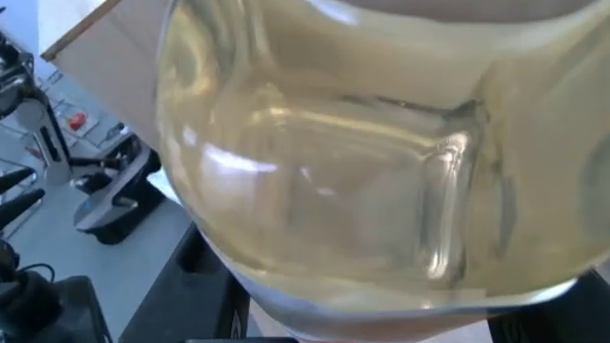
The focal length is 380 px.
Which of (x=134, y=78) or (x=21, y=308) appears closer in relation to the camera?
(x=21, y=308)

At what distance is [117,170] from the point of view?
1.990 meters

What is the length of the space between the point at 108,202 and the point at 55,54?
130.1 centimetres

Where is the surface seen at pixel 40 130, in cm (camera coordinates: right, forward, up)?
(-117.7, 174.4, 18.0)

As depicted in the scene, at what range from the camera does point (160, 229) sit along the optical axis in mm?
1904

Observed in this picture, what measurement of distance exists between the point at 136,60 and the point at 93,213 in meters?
1.341

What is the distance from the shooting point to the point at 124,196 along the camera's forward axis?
74.62 inches

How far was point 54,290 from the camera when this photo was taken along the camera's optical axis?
2.079ft

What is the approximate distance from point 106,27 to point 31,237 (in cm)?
232.3

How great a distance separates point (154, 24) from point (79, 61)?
0.156 meters

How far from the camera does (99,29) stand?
736 millimetres

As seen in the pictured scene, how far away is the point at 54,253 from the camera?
2.228 m

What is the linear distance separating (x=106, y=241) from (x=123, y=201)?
0.839 ft

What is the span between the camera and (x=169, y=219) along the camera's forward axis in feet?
6.293

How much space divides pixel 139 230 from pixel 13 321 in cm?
147.3

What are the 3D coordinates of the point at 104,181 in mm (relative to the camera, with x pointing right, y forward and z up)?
(-1013, 1979, -51)

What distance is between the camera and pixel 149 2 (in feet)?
2.464

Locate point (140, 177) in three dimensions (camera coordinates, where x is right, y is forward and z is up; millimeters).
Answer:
(-803, 1901, -31)

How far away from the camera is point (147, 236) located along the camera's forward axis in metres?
1.913
